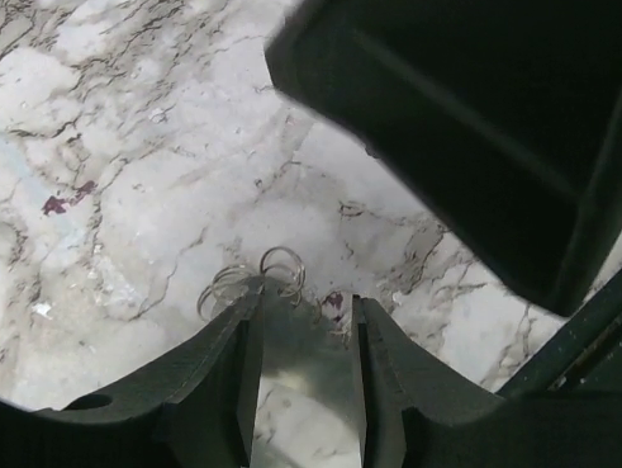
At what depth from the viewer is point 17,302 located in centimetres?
22.0

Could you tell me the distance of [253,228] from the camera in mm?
240

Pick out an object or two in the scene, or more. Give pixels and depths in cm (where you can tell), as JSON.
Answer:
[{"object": "thin silvery wire keyring", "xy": [283, 263]}, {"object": "blurred black bulk", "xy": [503, 102], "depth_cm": 7.3}, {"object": "flat silvery key", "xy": [316, 362], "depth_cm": 24.0}]

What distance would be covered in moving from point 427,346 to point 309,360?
61 mm

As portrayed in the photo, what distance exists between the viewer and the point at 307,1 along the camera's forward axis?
0.093m

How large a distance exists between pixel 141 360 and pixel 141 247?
0.169ft

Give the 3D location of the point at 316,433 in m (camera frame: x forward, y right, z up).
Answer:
(0.238, 0.002, -0.096)

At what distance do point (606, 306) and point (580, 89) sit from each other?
0.836 ft

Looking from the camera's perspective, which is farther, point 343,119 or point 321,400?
point 321,400

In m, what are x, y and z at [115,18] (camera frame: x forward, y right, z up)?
(0.237, -0.091, 0.101)

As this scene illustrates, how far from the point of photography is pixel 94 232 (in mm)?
228

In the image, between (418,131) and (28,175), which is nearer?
(418,131)

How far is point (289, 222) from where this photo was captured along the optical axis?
0.797 ft

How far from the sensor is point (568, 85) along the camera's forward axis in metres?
0.065

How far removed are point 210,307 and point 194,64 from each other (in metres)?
0.116

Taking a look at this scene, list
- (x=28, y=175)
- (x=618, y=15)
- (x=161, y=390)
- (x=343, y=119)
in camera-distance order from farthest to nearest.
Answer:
1. (x=28, y=175)
2. (x=343, y=119)
3. (x=161, y=390)
4. (x=618, y=15)

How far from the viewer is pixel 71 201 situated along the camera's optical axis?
227mm

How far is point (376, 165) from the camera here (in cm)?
25.3
